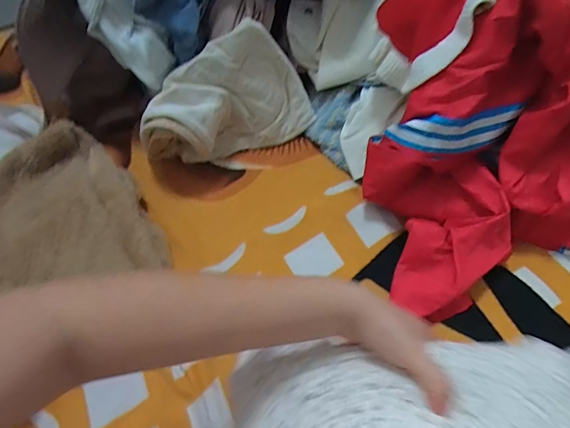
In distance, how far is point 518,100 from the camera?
19.44 inches

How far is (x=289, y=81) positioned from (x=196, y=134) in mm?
168

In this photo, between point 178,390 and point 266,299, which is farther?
point 178,390

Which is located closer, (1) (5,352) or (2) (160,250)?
(1) (5,352)

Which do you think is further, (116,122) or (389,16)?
(116,122)

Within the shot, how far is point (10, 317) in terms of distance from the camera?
0.757ft

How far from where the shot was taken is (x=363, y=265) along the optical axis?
538mm

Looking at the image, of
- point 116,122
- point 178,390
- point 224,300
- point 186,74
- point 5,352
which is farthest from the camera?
point 116,122

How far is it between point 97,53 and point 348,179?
46.1 cm

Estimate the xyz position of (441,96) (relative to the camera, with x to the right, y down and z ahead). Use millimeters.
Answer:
(179, -134, 459)

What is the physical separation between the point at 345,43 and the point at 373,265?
335 millimetres

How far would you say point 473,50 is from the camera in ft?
1.463

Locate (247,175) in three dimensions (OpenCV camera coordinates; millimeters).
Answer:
(-59, -61, 634)

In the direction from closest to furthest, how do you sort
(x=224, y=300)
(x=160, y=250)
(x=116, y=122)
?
(x=224, y=300) → (x=160, y=250) → (x=116, y=122)

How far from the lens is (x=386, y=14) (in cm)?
51.4

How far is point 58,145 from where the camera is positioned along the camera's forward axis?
565 mm

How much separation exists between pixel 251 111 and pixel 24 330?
464 mm

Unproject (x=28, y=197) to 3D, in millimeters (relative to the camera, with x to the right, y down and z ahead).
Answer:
(-329, -21, 515)

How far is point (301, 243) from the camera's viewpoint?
0.562 meters

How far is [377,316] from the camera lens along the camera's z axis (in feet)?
1.040

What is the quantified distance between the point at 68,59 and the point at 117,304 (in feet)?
1.697

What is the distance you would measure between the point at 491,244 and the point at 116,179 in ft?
1.583

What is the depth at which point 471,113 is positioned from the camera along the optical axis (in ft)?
1.508
